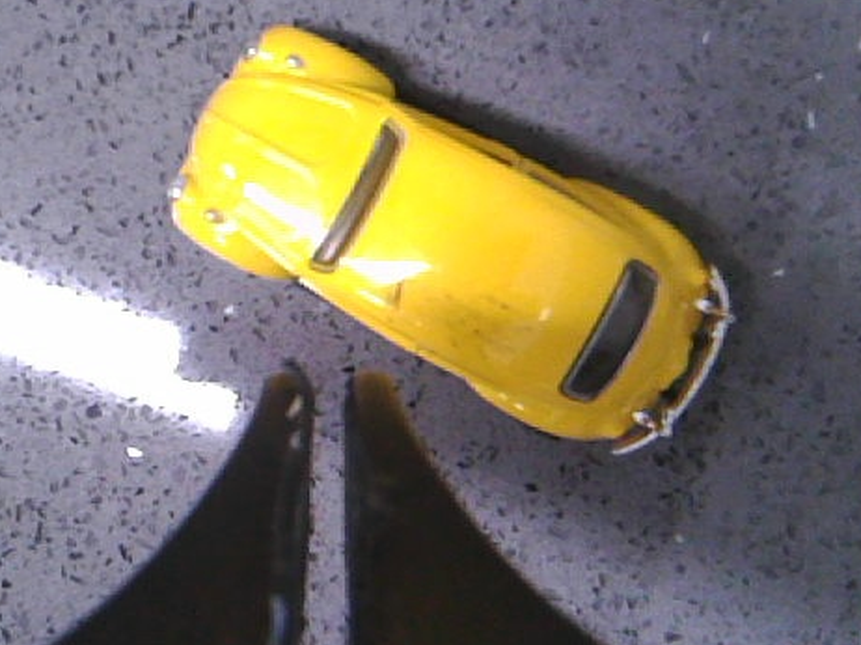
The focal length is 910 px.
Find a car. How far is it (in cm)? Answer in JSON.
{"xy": [545, 288], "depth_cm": 15.6}
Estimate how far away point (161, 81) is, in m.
0.199
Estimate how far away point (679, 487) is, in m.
0.188
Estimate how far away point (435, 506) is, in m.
0.083
